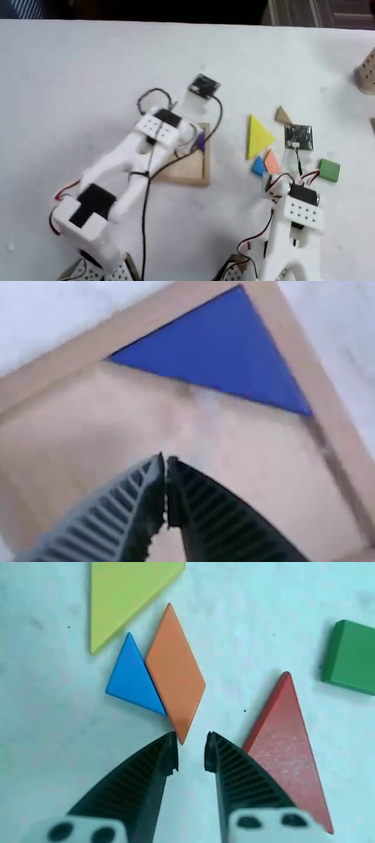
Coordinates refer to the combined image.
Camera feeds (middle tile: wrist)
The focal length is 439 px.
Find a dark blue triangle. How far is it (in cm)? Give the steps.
Location: (219, 348)
Edges: (209, 388), (238, 286)
Span in the image = √((238 - 209)² + (388 - 286)²) = 106 px
True span ≈ 3.2 cm
Depth = focal length · true span / span in the image = 439 · 3.2 / 106 = 13.3 cm
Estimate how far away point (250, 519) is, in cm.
9.8
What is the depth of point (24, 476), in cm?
14.8
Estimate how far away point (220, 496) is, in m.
0.11
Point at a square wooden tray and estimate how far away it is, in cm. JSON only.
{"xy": [325, 403], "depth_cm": 13.9}
